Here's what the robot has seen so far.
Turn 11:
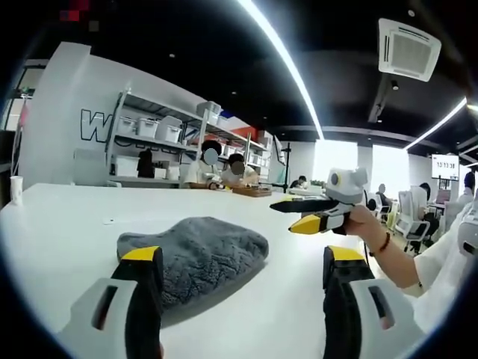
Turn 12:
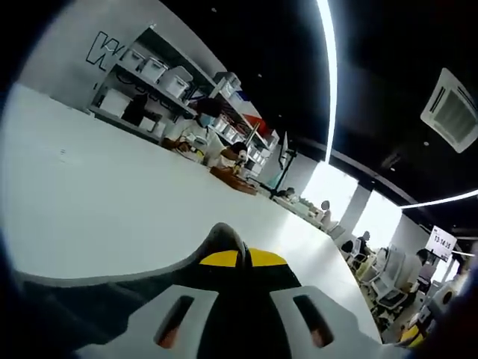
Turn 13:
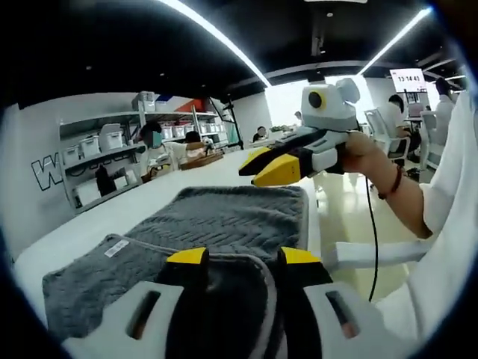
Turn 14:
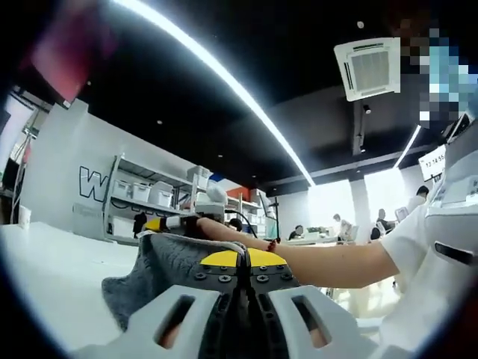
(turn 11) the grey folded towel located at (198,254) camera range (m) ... 0.191
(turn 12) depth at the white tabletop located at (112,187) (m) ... 0.189
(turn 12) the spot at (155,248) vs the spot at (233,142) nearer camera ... spot at (155,248)
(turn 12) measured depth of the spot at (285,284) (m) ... 0.066
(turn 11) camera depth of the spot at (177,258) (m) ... 0.172
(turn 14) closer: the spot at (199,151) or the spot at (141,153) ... spot at (141,153)
